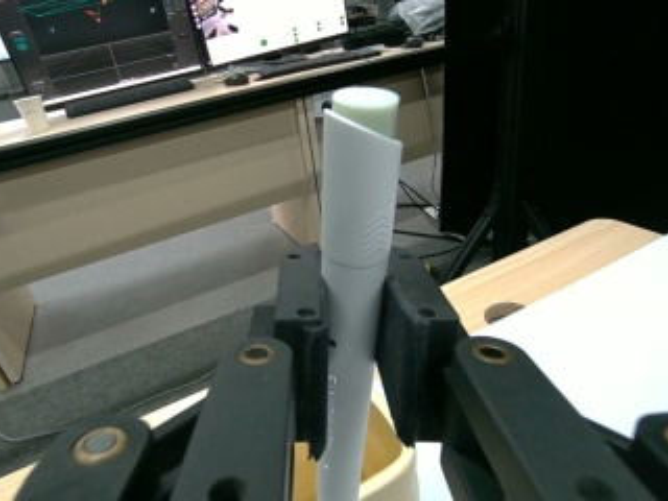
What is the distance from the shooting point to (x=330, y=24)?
187.7 centimetres

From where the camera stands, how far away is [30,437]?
1.256 m

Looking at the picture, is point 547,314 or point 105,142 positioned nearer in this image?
point 547,314

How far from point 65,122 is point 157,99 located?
0.300 m

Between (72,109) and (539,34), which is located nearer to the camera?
(539,34)

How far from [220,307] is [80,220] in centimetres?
59.1

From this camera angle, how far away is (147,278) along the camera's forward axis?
1.987 metres

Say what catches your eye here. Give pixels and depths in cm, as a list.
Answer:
- white pen-like tube (353,241): 8.4 cm

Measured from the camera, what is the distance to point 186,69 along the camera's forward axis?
168.0 cm

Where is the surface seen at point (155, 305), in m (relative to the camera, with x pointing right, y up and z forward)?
(-0.721, -0.224, 1.788)

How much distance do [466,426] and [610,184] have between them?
4.347 feet

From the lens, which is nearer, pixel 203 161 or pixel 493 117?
pixel 493 117

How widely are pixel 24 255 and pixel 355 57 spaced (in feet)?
4.086

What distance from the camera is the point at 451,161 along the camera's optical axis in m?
1.434

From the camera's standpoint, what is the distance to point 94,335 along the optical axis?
1.657 meters

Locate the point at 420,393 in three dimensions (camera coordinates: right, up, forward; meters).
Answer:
(0.015, -0.024, 0.078)

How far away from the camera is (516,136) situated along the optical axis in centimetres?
130.6

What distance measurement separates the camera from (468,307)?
0.487 m
